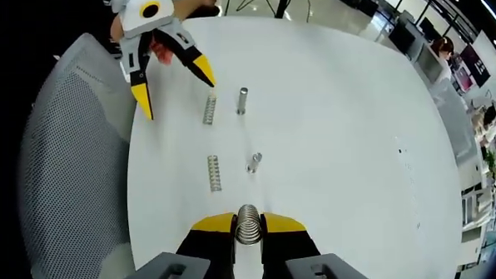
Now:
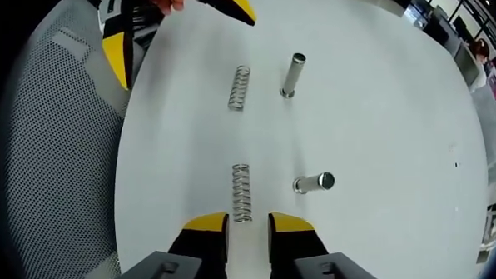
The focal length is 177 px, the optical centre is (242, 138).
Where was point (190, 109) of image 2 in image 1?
[179, 126]
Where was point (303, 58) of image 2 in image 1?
[246, 90]
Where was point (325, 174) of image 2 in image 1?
[257, 153]
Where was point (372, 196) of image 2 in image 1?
[306, 174]
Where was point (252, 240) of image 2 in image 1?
[224, 204]
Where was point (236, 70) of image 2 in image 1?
[207, 98]
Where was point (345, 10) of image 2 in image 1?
[294, 37]
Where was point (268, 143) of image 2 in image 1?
[229, 144]
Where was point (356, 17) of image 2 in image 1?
[303, 42]
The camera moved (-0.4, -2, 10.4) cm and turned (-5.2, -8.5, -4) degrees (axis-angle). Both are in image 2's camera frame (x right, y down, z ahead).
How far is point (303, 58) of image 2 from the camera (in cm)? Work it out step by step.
Match in image 1: (246, 90)
Lens distortion: too large to triangulate
Depth ≈ 13.4 cm
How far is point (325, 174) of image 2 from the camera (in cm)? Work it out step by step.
Match in image 1: (257, 153)
Lens distortion: too large to triangulate
Depth ≈ 10.1 cm
